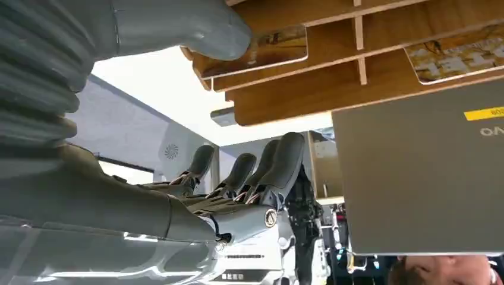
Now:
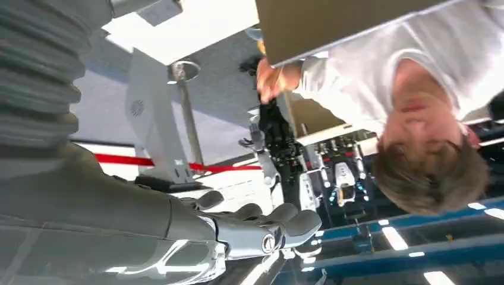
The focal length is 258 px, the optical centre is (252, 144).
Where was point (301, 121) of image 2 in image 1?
[322, 179]
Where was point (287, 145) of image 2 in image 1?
[307, 207]
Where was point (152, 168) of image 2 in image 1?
hidden
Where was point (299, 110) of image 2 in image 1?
[322, 166]
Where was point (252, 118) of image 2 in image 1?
hidden
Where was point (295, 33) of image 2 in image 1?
[383, 223]
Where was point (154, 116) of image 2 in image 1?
[185, 163]
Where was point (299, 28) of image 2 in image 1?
[388, 219]
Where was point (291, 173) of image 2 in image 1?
[307, 236]
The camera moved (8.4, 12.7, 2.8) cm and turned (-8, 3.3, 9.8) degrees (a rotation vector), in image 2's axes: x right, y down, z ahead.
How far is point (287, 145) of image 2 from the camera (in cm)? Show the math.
In image 1: (307, 207)
Lens distortion: small
With the camera's turn undone = (307, 207) rotated by (8, -3.3, -9.8) degrees = (297, 161)
Parallax in y = 161 - 145 = 16 px
Pixels from centre = 161 - 144 = 17 px
Depth = (focal length * move down - pixels from centre * move ahead) / parallax = (258 * 12.7 - 17 * 2.8) / 16 = (3276.6 - 47.6) / 16 = 3229 / 16 = 201.8 cm
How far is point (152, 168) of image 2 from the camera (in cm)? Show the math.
In image 1: hidden, so can't triangulate
Depth by eye ≈ 135.7 cm
